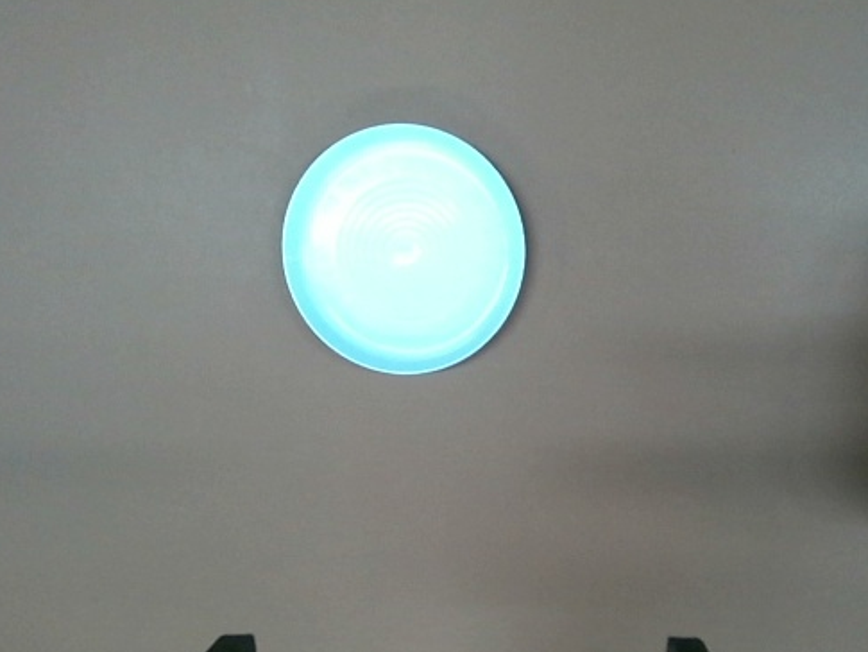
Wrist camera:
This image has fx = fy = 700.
[request] How much is the width of the light blue plate?
[reply] 0.187 meters
